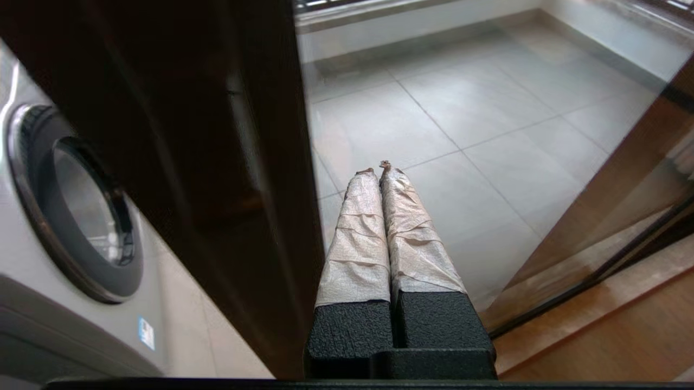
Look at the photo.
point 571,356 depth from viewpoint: 42in.
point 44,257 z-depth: 24in.
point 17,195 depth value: 23in.
